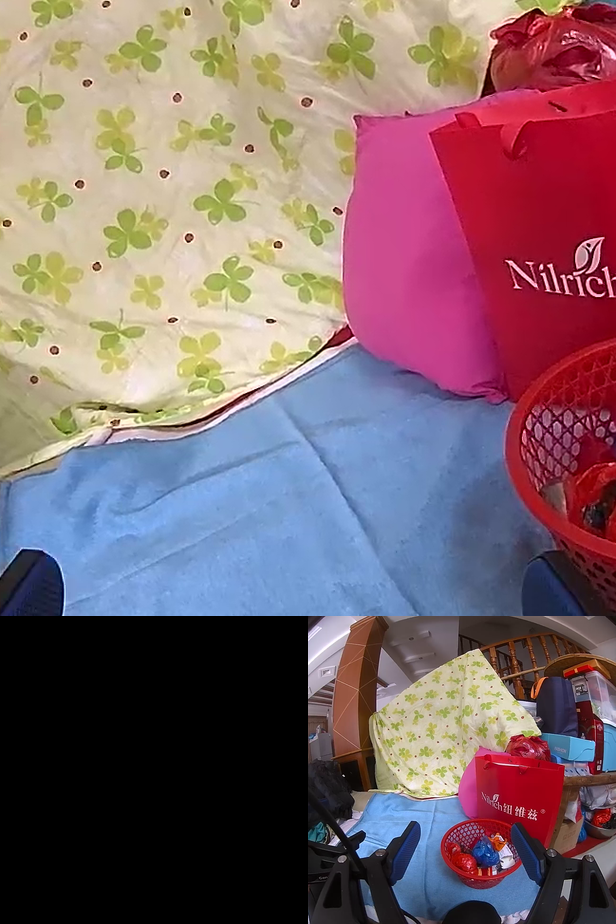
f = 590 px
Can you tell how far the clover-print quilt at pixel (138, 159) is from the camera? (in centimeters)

~116.9 centimeters

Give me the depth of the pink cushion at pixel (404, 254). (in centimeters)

~74.4 centimeters

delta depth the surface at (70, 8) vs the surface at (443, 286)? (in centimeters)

~39.0 centimeters

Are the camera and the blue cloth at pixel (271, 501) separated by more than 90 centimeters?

no

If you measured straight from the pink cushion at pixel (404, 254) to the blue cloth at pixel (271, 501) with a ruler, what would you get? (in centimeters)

~35.5 centimeters

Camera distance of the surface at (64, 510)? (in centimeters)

~79.8 centimeters

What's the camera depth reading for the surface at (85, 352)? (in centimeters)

~107.7 centimeters

